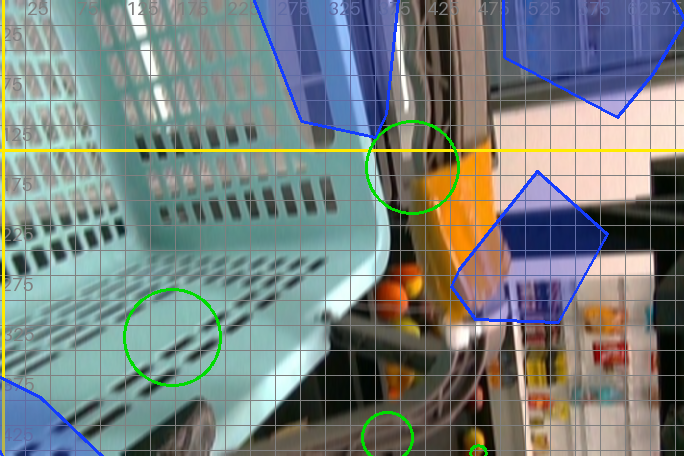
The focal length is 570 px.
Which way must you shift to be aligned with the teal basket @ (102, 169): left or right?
left
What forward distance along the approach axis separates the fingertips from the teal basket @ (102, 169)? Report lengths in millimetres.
321
